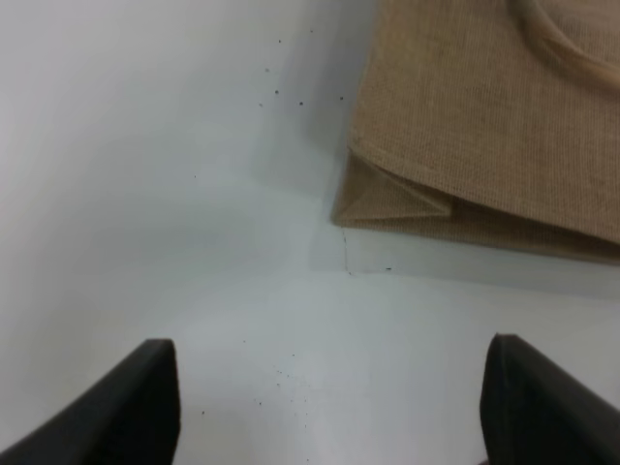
**What distance lies between the beige woven loop handle and the tips of the gripper, in cm?**
40.2cm

**Determine the left-right offset of the bag at 485,138 from the fingertips. Answer in cm.**
Right by 11.4cm

**What distance along the pointing axis separates the jaws from the bag at 485,138, in cm?**
29.1cm

